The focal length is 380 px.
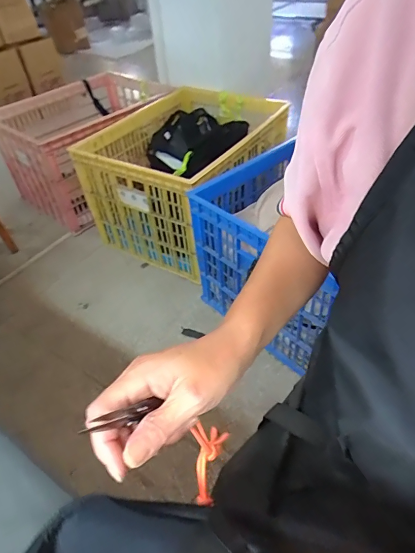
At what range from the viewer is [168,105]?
1.997m

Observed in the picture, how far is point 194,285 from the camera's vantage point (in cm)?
174.3

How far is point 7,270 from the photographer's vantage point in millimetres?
2198

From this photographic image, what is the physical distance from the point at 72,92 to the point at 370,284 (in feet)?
8.218

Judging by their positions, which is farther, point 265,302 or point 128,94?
point 128,94

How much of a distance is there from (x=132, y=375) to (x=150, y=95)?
2.122 m

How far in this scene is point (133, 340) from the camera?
1.591 m

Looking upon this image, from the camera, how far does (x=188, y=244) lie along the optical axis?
1.616 m

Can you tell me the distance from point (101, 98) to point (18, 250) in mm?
1055

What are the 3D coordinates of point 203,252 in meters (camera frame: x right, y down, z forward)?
(-0.014, -0.089, 1.420)

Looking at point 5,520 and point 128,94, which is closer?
point 5,520

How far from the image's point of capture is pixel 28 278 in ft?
6.282

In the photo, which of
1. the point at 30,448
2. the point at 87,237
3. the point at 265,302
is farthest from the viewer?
the point at 87,237

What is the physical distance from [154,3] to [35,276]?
57.55 inches

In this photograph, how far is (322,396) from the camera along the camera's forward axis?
36.0 cm

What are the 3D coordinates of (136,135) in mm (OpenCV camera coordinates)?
(-348, -695, 1885)

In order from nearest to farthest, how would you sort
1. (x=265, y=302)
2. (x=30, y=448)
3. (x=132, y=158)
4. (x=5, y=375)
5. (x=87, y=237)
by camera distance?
(x=265, y=302) < (x=30, y=448) < (x=5, y=375) < (x=132, y=158) < (x=87, y=237)

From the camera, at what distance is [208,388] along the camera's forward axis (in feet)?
0.802

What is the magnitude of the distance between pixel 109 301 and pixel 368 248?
5.295 ft

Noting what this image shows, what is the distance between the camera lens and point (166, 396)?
24.9 centimetres

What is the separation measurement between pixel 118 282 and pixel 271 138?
99.8cm

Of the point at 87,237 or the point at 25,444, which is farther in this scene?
the point at 87,237

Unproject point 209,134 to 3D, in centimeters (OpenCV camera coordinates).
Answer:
(1.0, -64.6, 173.8)
